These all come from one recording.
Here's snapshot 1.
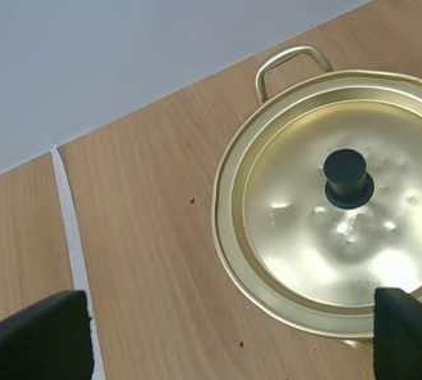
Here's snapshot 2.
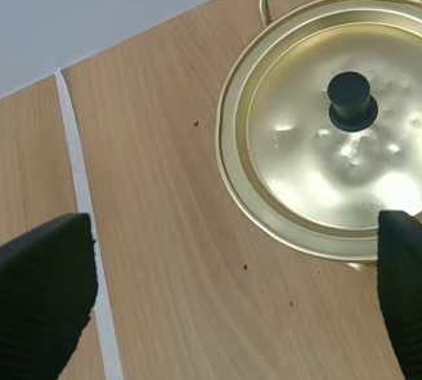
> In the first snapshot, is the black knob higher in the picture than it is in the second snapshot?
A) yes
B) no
B
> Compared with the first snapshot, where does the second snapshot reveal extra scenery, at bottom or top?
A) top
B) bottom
B
